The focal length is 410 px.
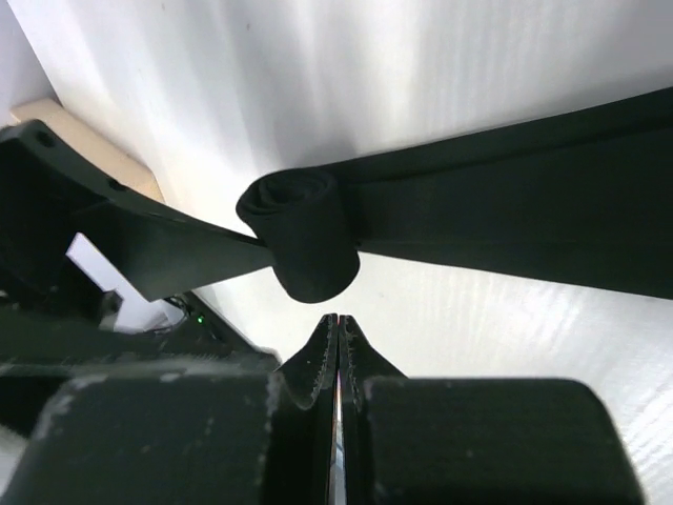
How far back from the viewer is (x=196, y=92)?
268 mm

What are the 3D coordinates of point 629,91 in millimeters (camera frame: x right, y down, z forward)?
(72, -41, 101)

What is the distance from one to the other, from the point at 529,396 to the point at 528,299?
13.5cm

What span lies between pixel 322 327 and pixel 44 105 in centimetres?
61.7

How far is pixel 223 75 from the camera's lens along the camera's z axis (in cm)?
23.4

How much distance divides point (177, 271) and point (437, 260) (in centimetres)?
13.1

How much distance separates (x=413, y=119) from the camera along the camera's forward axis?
0.15 metres

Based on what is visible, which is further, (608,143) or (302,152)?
(302,152)

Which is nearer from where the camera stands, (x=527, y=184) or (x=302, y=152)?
(x=527, y=184)

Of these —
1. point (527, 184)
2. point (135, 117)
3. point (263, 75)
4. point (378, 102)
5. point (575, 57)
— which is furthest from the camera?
point (135, 117)

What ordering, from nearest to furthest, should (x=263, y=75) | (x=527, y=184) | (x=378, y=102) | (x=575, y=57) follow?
(x=575, y=57), (x=527, y=184), (x=378, y=102), (x=263, y=75)

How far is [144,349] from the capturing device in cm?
14.2

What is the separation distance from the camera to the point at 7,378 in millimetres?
138

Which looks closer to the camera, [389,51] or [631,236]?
[631,236]

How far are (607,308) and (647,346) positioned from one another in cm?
1.6

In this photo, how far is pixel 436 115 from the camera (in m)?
0.15

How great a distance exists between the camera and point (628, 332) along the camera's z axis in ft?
0.44

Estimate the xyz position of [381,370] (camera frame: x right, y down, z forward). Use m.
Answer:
(0.009, 0.027, 0.096)

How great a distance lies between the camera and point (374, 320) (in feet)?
0.82

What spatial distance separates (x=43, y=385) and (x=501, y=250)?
0.17 meters

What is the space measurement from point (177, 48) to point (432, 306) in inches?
8.68

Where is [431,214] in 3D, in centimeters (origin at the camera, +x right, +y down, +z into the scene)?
(3.7, -1.7, 17.0)

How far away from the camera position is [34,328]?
0.425ft
